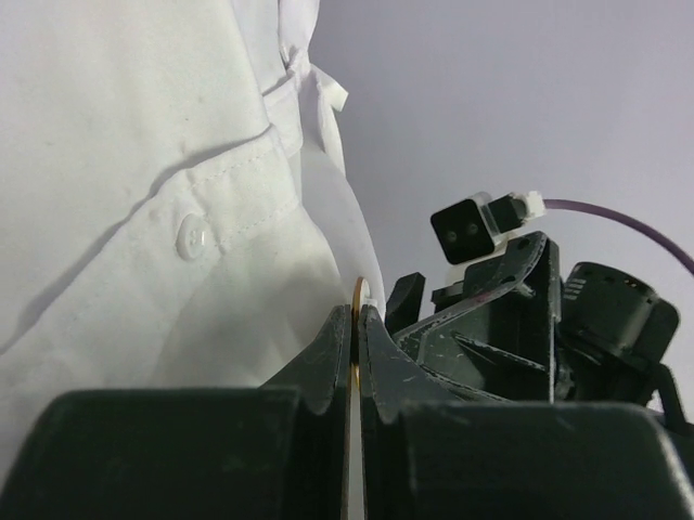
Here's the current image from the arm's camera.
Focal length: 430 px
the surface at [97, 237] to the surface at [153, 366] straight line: 3.1 cm
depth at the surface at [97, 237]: 7.0 cm
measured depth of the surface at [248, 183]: 12.5 cm
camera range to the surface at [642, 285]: 27.6 cm
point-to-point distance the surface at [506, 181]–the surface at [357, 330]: 34.6 cm
